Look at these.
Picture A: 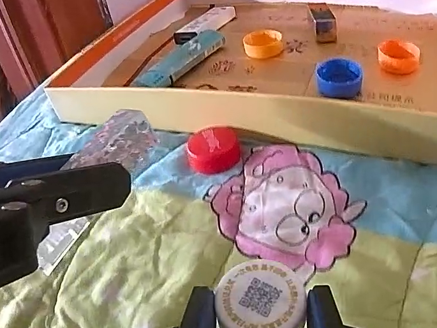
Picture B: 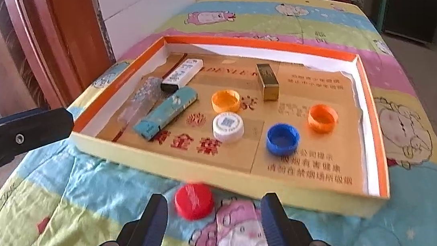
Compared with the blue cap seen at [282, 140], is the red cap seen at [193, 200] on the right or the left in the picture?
left
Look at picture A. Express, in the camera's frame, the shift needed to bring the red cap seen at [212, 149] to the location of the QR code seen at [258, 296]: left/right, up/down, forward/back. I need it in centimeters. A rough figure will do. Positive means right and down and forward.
[3, 6, -9]
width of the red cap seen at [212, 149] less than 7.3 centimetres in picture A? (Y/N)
Y.
